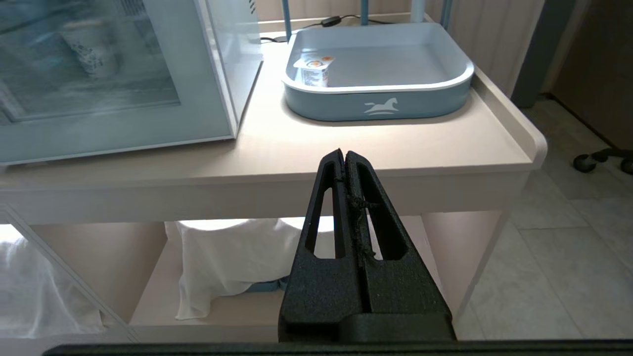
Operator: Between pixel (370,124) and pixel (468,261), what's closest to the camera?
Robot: pixel (370,124)
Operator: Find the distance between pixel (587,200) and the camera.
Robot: approx. 1545mm
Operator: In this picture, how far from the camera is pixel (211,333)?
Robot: approx. 825mm
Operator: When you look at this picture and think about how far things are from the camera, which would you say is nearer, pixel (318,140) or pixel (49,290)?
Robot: pixel (318,140)
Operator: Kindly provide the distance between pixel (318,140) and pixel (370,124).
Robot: approx. 95mm
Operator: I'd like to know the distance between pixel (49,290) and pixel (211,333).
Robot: approx. 413mm
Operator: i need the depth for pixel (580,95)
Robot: approx. 2030mm
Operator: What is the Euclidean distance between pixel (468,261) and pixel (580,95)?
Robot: approx. 2053mm
